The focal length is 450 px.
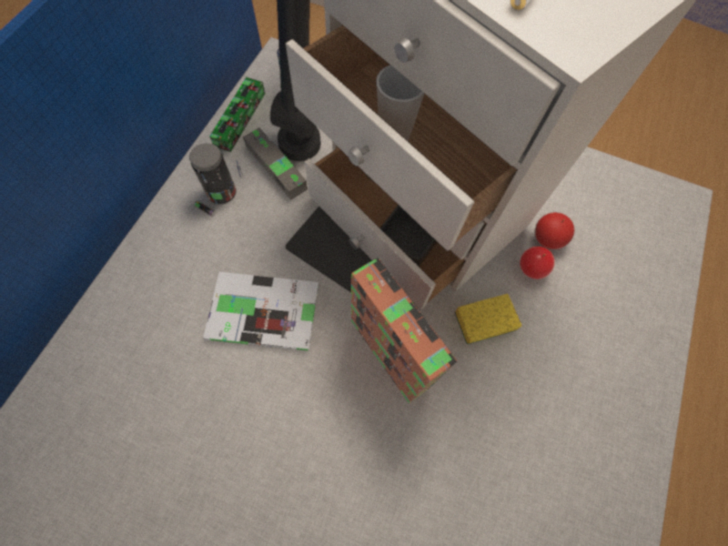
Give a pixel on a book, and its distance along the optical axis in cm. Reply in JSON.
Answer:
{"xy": [262, 311], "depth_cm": 91.5}

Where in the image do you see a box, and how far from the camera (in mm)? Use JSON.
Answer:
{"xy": [275, 163], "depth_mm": 1028}

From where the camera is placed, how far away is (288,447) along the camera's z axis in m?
0.831

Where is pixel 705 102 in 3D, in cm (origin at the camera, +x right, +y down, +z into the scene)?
(171.4, -85.6, 228.1)

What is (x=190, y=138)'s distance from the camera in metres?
1.146

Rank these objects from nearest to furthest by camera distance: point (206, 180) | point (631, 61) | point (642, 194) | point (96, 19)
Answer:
1. point (631, 61)
2. point (96, 19)
3. point (206, 180)
4. point (642, 194)

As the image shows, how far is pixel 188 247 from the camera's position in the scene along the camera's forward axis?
98.2 centimetres

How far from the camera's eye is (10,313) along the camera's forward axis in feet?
2.746

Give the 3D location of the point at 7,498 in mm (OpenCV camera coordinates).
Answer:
(-616, 389, 786)

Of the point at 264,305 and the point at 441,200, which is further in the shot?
the point at 264,305

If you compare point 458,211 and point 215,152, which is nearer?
point 458,211

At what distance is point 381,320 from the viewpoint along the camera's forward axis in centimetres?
69.2

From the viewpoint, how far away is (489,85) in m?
0.510

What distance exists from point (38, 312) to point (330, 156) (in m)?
0.659

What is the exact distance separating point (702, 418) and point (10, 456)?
2.079 m

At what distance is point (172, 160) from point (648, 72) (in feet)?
7.949

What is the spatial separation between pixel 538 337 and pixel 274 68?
926 millimetres

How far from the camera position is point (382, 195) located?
1030 millimetres

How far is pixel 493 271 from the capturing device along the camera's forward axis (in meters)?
0.980
